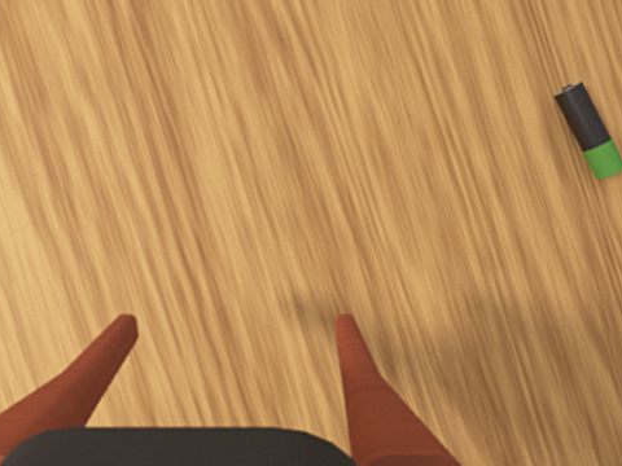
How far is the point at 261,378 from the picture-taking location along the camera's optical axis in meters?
0.21

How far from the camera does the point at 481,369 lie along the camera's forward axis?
0.772 ft

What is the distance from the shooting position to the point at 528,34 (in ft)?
0.83

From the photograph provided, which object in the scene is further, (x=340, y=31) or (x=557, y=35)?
(x=557, y=35)

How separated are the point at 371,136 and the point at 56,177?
0.14 meters

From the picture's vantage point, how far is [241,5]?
8.58 inches

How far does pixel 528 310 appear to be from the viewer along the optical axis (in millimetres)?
243

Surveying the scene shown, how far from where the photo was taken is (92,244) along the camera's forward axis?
7.78 inches

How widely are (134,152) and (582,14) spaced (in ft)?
0.81

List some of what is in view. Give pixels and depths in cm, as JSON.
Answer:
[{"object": "battery", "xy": [590, 131], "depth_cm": 24.3}]

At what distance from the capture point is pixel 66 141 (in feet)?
0.65

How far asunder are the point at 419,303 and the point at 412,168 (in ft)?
0.22

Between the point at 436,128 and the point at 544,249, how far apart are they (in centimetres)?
8.5

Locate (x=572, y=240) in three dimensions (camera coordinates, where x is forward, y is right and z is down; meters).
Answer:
(0.251, 0.137, 0.004)

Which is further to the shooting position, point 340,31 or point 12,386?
point 340,31

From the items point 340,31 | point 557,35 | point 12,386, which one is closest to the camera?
point 12,386

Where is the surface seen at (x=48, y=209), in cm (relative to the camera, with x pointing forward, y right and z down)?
(19.4, -11.0, -1.0)

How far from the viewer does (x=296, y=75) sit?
0.22 meters
